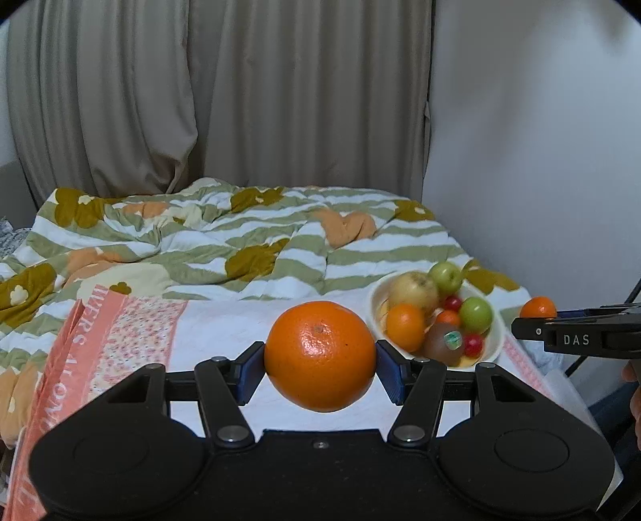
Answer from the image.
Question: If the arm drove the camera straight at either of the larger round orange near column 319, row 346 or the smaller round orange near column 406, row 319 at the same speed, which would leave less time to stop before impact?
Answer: the larger round orange

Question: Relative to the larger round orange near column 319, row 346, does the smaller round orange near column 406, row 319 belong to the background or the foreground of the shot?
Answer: the background

